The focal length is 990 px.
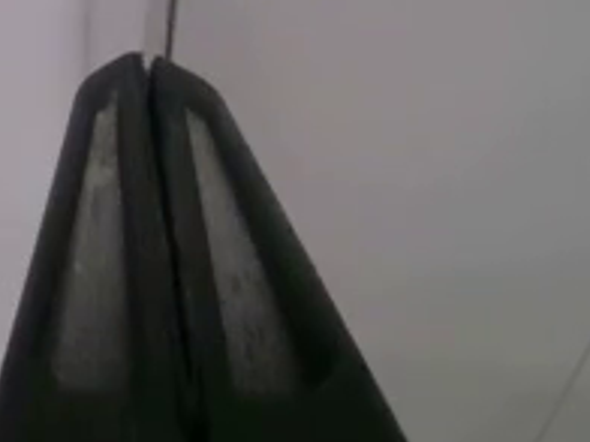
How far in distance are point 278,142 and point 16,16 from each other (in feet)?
0.933

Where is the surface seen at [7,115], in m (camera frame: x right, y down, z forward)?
(-0.190, -0.069, 0.627)

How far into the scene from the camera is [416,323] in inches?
18.58

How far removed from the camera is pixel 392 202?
406 millimetres

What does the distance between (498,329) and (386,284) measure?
0.241ft

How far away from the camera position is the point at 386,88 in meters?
0.360

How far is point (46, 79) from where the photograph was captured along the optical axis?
61.4 cm

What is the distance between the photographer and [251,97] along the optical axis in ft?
1.132

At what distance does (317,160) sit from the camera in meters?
0.377

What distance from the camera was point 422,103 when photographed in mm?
370

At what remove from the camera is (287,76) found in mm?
343

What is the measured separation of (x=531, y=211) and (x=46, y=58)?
0.319 meters

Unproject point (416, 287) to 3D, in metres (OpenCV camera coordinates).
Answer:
(0.049, 0.028, 0.451)

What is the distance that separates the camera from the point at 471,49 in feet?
1.172

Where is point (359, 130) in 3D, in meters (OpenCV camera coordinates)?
(0.022, -0.033, 0.372)

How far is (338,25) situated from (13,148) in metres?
0.377
